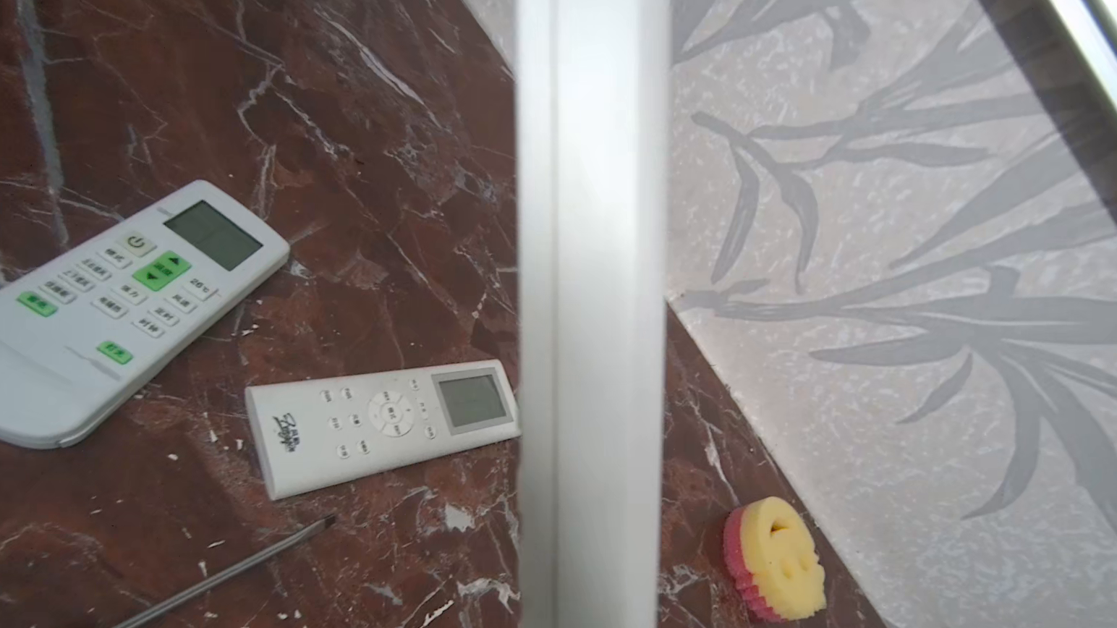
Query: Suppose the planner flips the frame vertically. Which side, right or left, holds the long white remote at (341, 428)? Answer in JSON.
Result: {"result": "left"}
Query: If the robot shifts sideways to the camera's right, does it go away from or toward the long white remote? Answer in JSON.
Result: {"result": "away from"}
